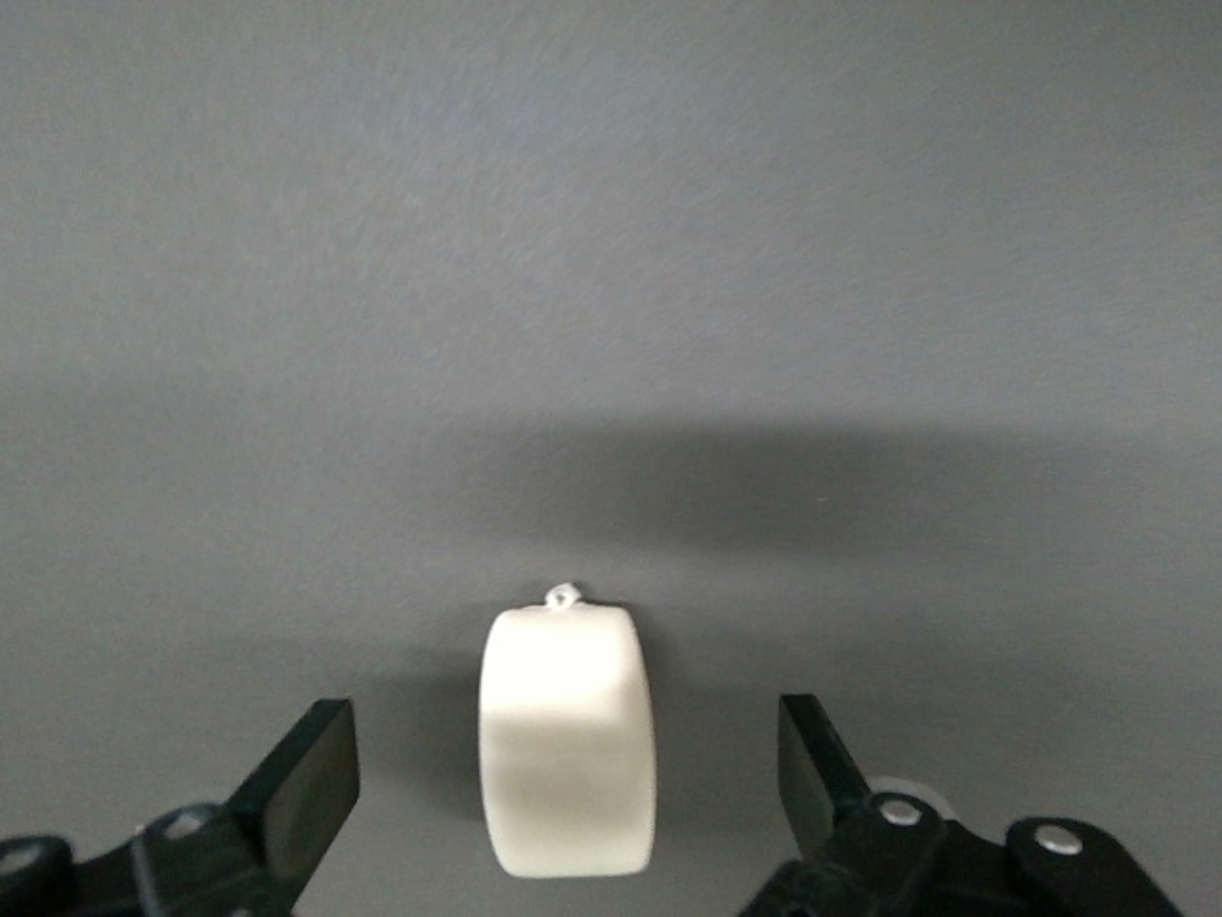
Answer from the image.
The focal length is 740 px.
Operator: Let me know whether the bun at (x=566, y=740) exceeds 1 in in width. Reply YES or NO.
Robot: YES
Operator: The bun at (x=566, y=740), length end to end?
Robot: about 2.6 in
